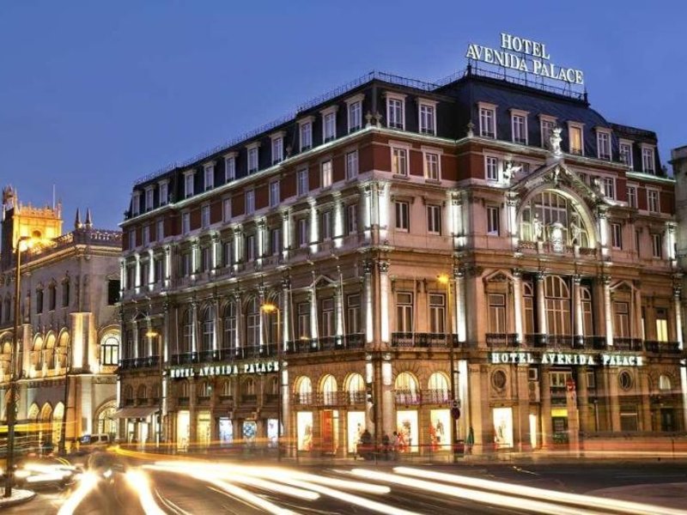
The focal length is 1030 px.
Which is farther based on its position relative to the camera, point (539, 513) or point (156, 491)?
point (156, 491)

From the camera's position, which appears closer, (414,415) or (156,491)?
(156,491)

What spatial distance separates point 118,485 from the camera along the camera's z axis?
39906 mm

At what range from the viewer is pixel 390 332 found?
6606 centimetres

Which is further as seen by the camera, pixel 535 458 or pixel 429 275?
pixel 429 275

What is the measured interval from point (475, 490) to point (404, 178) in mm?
37668

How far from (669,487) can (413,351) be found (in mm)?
35238

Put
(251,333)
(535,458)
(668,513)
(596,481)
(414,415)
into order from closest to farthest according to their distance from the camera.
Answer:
(668,513)
(596,481)
(535,458)
(414,415)
(251,333)

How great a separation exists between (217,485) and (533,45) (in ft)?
166

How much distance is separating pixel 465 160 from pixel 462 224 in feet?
14.2

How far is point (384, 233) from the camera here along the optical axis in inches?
2628

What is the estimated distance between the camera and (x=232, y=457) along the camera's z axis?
6788 centimetres

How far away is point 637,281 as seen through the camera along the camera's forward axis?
7812 cm

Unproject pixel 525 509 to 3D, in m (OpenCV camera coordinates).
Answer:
(4.64, 6.44, 26.36)

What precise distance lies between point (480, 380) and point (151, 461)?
71.2ft

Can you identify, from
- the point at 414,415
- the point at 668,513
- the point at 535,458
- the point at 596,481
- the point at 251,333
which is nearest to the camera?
the point at 668,513

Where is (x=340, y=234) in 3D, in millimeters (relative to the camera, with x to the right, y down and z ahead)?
(-203, -1539, 69750)

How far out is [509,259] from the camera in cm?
7025

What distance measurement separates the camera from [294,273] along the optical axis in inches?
2916

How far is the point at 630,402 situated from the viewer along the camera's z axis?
7550cm

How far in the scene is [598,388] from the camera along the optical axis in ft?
243

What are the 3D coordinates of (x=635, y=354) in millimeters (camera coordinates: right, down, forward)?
(21569, 7190, 76062)

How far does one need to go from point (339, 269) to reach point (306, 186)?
7.65 m
